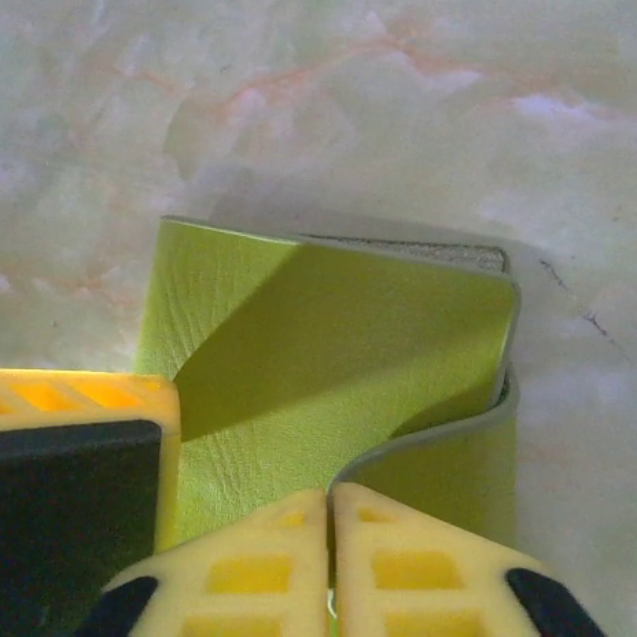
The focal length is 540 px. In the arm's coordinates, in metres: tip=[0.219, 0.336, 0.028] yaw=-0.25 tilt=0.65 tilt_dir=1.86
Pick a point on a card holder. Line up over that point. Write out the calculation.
Card holder: pixel (332, 335)
Spot straight below the gripper: (364, 493)
Gap right in the image ≈ 0.000 m
Gap up in the image ≈ 0.032 m
Image right, in the arm's axes = (cos(yaw), sin(yaw)) = (cos(-0.25), sin(-0.25)) = (0.969, -0.247)
Image up, in the arm's axes = (-sin(yaw), cos(yaw)) = (0.247, 0.969)
Move = gap right · image right + gap up · image up = 0.000 · (0.969, -0.247) + 0.032 · (0.247, 0.969) = (0.008, 0.031) m
Goal = tip + move = (0.219, 0.336) + (0.008, 0.031) = (0.227, 0.367) m
Distance to move = √(0.008² + 0.031²) = 0.032 m
Lined up to begin with (within 0.02 m)? 0.032 ≥ 0.02, so no
